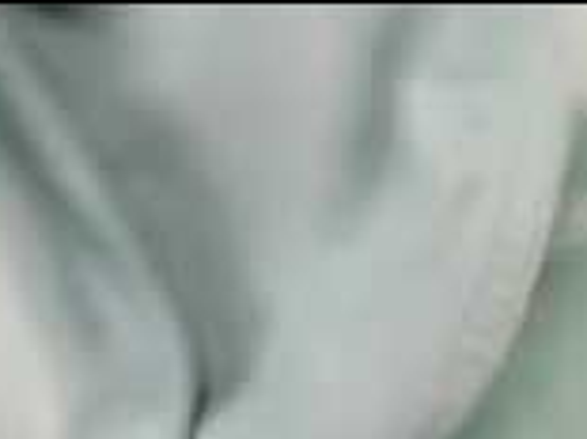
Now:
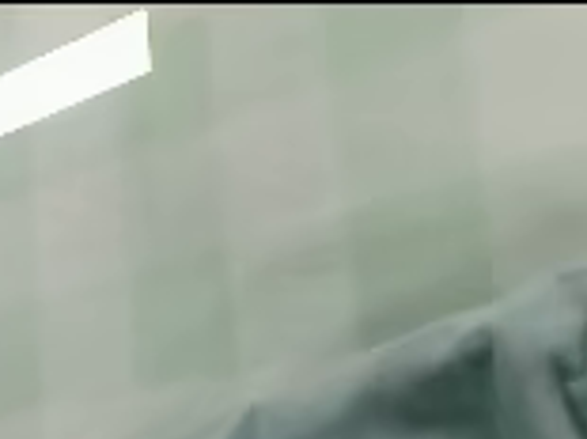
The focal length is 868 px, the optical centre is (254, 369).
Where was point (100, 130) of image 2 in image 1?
out of view
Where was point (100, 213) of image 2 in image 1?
out of view
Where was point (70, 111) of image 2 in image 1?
out of view
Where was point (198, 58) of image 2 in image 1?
out of view
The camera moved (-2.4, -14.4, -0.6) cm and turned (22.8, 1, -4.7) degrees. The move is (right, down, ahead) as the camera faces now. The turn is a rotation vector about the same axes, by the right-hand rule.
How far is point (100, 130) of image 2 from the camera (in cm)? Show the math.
Same point in image 1: out of view, so can't triangulate
Depth by eye ≈ 29.3 cm
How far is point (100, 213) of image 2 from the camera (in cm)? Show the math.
Same point in image 1: out of view, so can't triangulate
Depth by eye ≈ 28.9 cm
